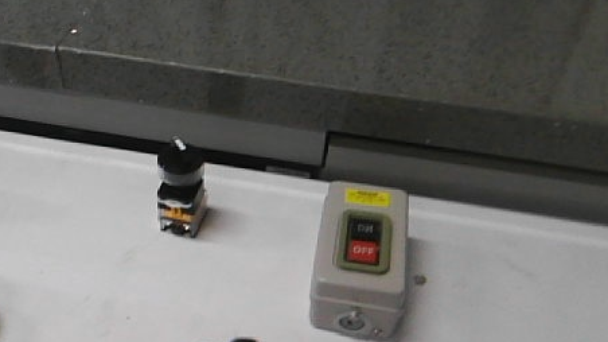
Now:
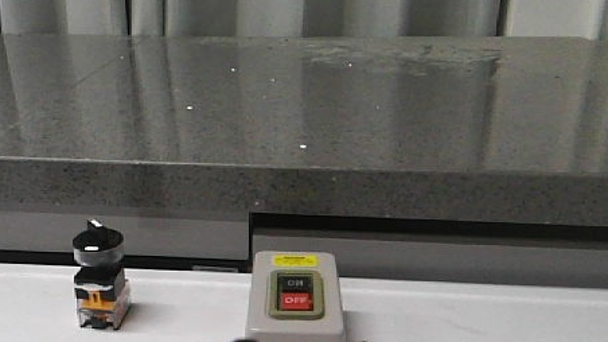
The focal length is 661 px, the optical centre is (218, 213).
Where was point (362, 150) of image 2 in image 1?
[456, 71]
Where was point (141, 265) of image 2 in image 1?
[219, 161]
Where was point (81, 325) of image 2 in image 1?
[162, 228]
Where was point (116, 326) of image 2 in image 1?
[193, 233]
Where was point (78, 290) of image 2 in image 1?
[161, 204]
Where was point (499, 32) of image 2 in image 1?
out of view
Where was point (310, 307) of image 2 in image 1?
[375, 260]
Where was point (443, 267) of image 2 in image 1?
[515, 195]
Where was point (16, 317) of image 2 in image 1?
[103, 211]
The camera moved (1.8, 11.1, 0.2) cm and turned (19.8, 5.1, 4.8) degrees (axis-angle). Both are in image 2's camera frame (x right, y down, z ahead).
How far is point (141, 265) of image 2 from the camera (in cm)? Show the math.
In image 1: (219, 161)
Lens distortion: small
With the camera's turn undone = (219, 161) rotated by (-19.8, -5.1, -4.8) degrees = (164, 397)
Shift in y = 397 - 265 = 132 px
Pixels from centre = 397 - 213 = 184 px
Depth = (focal length · move down - pixels from centre · move ahead) / shift = (661 · 11.1 - 184 · 0.2) / 132 = (7337.1 - 36.8) / 132 = 7300.3 / 132 = 55.3 cm
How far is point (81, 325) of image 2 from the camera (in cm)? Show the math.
In image 1: (162, 228)
Lens distortion: small
With the camera's turn undone = (162, 228) rotated by (-19.8, -5.1, -4.8) degrees = (107, 478)
Shift in y = 478 - 325 = 153 px
Pixels from centre = 478 - 213 = 265 px
Depth = (focal length · move down - pixels from centre · move ahead) / shift = (661 · 11.1 - 265 · 0.2) / 153 = (7337.1 - 53) / 153 = 7284.1 / 153 = 47.6 cm
